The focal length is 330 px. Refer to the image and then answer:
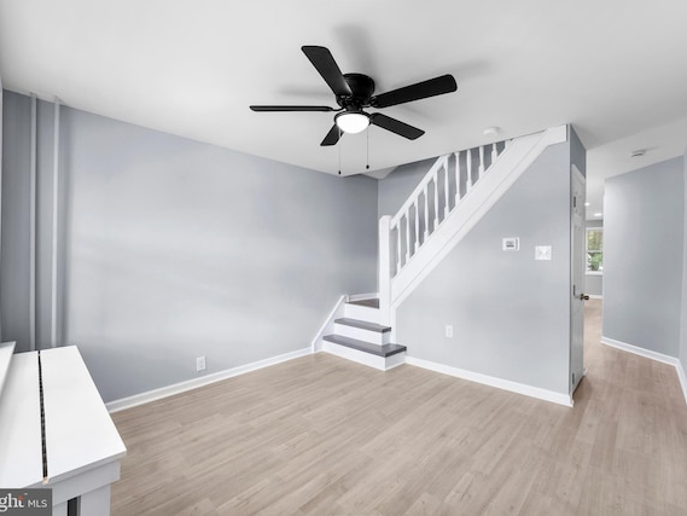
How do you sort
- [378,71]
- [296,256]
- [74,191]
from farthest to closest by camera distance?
[296,256] → [74,191] → [378,71]

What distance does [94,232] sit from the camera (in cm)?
267

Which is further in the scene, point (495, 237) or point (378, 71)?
point (495, 237)

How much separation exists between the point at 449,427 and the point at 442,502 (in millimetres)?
789

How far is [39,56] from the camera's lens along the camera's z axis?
1.93 metres

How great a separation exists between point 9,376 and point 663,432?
413cm

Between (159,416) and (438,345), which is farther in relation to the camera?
(438,345)

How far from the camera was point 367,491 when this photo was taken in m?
1.80

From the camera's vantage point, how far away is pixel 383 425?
2486mm

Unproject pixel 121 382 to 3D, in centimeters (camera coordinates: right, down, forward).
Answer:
(-183, 103, 277)

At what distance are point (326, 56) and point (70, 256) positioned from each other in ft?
8.02

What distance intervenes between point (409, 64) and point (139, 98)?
6.22 ft

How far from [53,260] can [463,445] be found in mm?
3204

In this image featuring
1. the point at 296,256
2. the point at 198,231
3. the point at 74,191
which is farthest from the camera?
the point at 296,256

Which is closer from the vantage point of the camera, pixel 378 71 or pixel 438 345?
pixel 378 71

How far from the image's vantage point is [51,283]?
97.4 inches

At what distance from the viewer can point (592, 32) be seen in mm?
1595

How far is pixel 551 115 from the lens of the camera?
254 centimetres

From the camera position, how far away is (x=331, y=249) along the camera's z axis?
4.52 metres

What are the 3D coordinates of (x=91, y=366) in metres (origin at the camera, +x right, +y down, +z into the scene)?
(-1.98, 0.85, 2.65)

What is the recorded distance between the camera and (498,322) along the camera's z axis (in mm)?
3203

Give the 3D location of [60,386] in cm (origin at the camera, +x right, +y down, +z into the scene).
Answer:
(-130, 59, 156)

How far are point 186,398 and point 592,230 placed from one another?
36.5 feet
